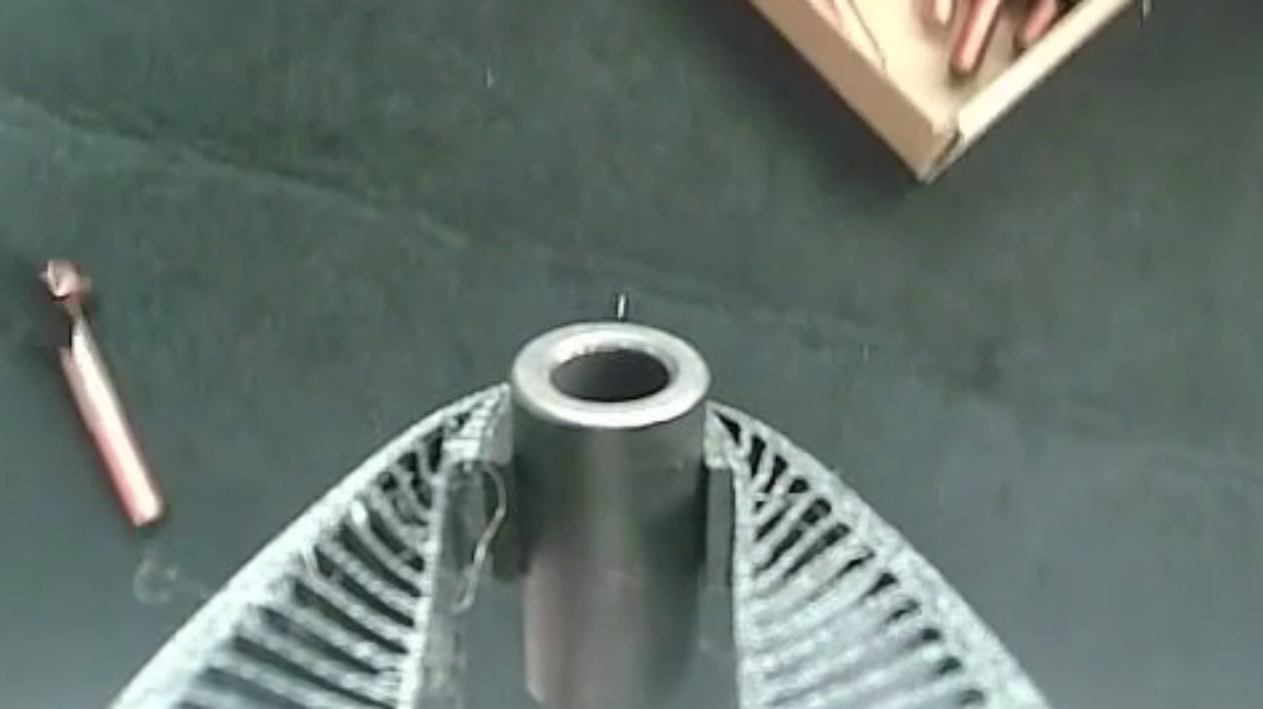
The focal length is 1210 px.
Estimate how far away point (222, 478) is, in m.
0.345
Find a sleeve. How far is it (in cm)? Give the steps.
Location: (611, 555)
Opposite edges: (510, 521), (707, 521)
Apparent span = 707 − 510 = 197 px
Real span ≈ 2.0 cm
Distance = focal length × real span ÷ apparent span = 1210 × 2.0 ÷ 197 = 12.3 cm
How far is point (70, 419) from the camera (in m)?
0.351
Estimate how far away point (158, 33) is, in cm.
38.8
